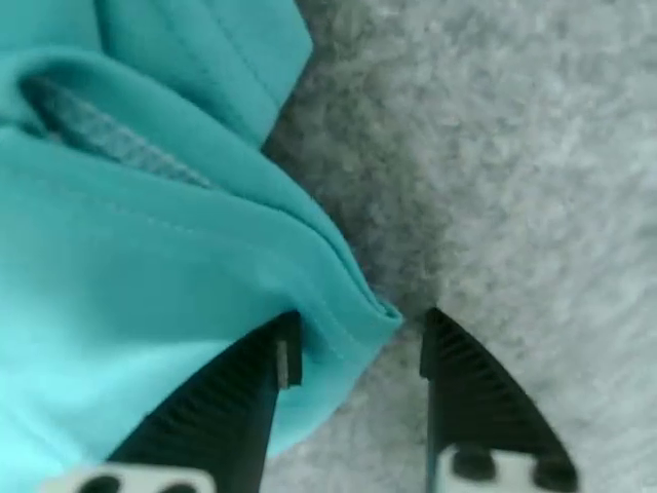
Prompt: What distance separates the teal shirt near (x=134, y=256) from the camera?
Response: 0.102 m

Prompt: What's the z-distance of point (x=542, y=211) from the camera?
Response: 0.112 m

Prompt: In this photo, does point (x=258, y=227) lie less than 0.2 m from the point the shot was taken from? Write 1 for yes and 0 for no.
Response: 1

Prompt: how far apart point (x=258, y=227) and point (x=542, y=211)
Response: 0.068 m

